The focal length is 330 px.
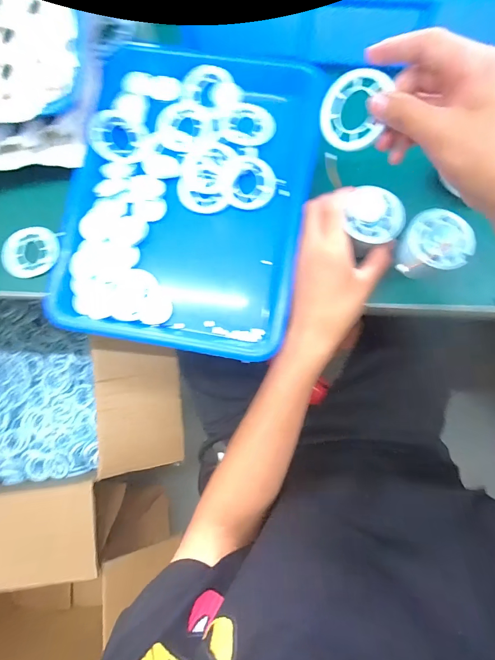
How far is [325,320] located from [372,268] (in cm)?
7.0

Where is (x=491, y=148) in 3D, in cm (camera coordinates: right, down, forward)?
(16.0, -11.8, 21.6)

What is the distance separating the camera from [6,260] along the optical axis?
0.380 m

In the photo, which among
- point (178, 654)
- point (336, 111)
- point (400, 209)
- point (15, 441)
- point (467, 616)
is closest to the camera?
point (467, 616)

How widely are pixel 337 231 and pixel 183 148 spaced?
207mm

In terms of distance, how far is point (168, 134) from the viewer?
383mm

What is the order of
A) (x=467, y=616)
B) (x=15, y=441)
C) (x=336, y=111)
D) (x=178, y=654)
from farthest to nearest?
(x=15, y=441)
(x=336, y=111)
(x=178, y=654)
(x=467, y=616)

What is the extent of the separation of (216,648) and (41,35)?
1.765 feet

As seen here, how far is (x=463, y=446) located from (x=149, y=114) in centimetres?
126.8

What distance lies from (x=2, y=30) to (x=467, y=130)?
44.8cm

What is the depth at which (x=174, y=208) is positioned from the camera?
0.377m

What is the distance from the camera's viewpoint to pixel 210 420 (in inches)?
22.00

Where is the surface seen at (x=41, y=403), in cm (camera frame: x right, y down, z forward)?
(-51.1, 18.2, 82.1)

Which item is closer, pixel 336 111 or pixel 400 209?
pixel 336 111

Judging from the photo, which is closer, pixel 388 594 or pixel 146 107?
pixel 388 594

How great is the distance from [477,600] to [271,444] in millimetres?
182

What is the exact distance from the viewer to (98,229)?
14.54 inches

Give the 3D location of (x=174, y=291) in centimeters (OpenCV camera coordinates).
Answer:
(-8.1, -4.3, 36.8)

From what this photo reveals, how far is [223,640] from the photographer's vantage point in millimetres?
209

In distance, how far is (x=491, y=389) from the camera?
999mm

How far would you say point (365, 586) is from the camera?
0.247 metres

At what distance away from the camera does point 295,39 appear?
14.18 inches

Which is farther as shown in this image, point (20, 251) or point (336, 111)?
point (20, 251)
